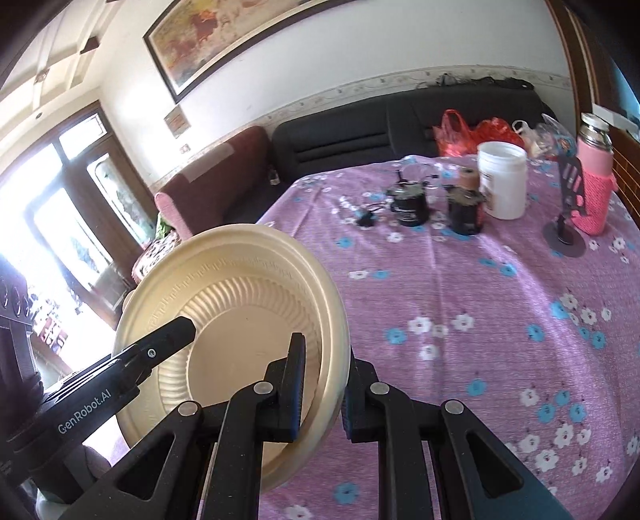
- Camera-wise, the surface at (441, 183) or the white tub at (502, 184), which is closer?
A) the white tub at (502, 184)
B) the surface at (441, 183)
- A
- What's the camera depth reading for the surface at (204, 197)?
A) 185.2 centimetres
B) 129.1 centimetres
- B
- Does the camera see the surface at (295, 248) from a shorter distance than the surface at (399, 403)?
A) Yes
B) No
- B
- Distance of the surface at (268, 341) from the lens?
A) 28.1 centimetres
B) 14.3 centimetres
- B
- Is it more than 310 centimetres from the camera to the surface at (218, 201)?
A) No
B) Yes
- A
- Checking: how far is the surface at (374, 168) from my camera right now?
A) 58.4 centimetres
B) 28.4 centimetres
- A
